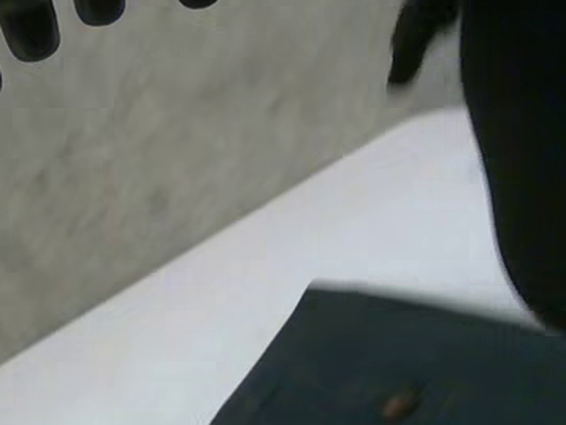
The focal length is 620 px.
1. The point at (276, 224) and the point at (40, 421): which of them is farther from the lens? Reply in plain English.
The point at (276, 224), by depth.
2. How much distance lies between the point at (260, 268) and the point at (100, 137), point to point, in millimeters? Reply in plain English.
Close to 230 mm.
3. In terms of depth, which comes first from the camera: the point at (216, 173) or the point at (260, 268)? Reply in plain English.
Going with the point at (260, 268).
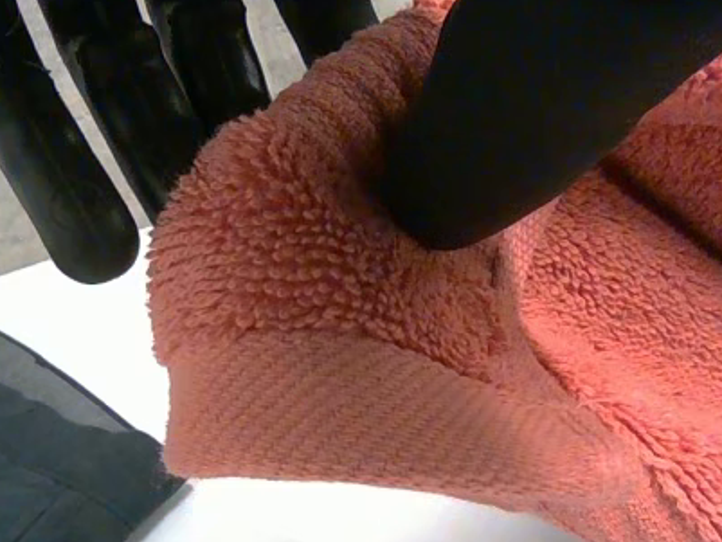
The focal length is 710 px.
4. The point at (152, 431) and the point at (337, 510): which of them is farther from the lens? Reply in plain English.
The point at (152, 431), by depth.
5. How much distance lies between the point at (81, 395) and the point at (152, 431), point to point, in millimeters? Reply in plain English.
Close to 46 mm.
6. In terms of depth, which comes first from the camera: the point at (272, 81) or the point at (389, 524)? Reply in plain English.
Going with the point at (389, 524).
